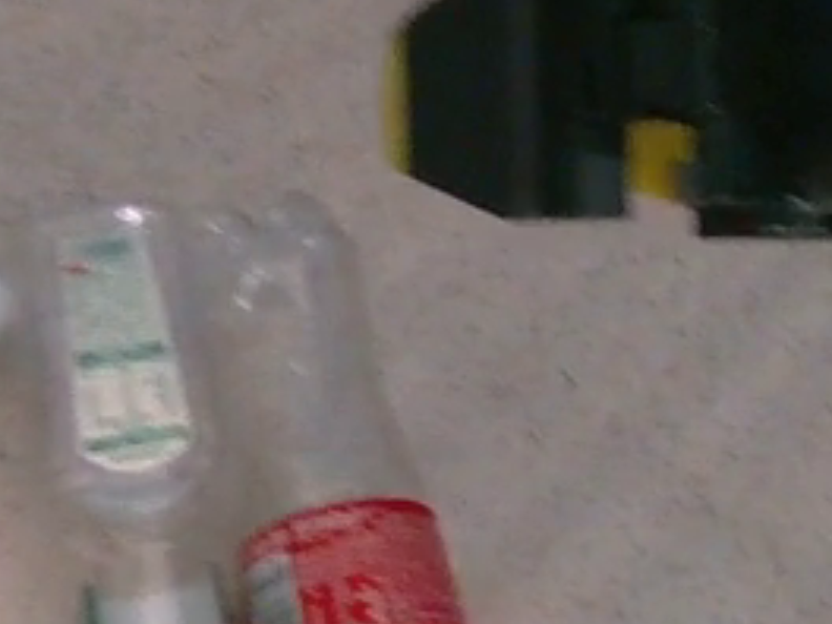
Do you think the green-and-white label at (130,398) is too wide for the gripper fingers if they open to 7.2 centimeters?
(A) No
(B) Yes
A
The camera is staying still. Which way should the green-and-white label move so it's centred from side to side in the photo?
(A) right
(B) left
A
